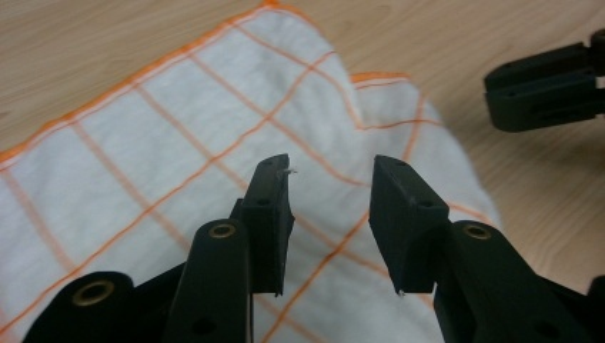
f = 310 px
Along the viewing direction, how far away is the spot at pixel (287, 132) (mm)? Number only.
201

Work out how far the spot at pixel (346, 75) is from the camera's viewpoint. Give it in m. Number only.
0.227

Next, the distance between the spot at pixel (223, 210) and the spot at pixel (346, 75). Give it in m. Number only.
0.131

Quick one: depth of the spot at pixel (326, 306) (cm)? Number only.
15.0

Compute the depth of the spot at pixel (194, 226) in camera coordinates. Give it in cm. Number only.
16.9

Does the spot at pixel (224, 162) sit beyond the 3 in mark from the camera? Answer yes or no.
Yes

